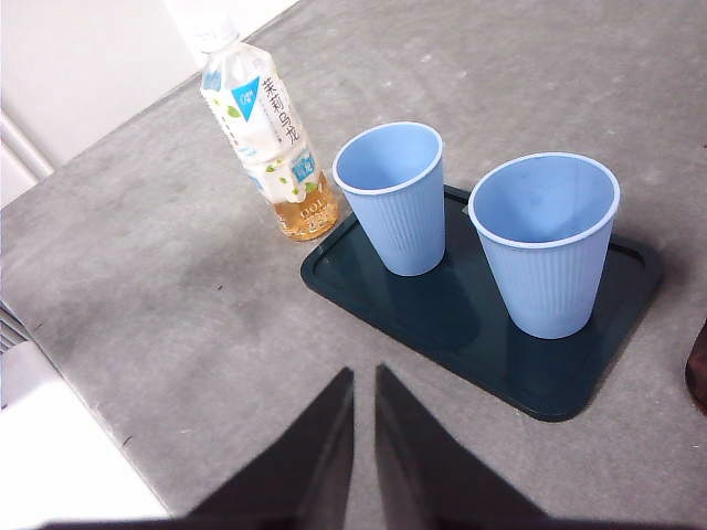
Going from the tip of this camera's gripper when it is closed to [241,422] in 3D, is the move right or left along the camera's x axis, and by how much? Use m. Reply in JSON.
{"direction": "left", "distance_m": 0.092}

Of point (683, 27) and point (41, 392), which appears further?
point (683, 27)

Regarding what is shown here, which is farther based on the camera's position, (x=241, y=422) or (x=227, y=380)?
(x=227, y=380)

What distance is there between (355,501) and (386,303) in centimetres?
15.2

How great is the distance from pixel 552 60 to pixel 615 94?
105mm

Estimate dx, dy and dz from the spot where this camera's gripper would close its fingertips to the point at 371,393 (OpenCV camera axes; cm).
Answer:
(0.6, 6.5, 23.7)

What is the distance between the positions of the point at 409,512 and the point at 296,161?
0.377 meters

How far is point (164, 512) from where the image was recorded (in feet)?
1.139

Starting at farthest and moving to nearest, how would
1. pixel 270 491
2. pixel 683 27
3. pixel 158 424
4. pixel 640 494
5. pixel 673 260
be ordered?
pixel 683 27
pixel 158 424
pixel 673 260
pixel 640 494
pixel 270 491

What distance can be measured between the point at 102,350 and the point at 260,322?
0.536ft

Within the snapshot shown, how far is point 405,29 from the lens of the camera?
746 mm

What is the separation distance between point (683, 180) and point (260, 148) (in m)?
0.344

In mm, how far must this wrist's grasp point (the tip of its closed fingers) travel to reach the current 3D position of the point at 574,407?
231

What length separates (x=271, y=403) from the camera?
1.249ft

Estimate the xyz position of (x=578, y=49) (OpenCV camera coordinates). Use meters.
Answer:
(0.248, -0.247, 0.575)

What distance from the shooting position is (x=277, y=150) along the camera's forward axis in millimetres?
412

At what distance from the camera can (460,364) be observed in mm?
348

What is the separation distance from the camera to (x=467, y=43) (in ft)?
2.169

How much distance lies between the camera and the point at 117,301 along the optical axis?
0.519m

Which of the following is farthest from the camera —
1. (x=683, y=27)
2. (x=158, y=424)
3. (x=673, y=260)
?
(x=683, y=27)

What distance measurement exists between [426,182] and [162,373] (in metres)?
0.279

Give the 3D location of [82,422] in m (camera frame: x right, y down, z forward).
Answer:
(-0.237, 0.135, 0.423)

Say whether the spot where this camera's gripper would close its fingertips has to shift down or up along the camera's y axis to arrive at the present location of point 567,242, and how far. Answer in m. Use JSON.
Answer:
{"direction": "up", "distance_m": 0.041}

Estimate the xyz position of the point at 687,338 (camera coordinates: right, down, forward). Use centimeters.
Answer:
(20.8, 4.8, 32.0)

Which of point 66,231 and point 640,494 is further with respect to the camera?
point 66,231

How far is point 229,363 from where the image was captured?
0.419 metres

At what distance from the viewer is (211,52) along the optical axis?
1.169ft
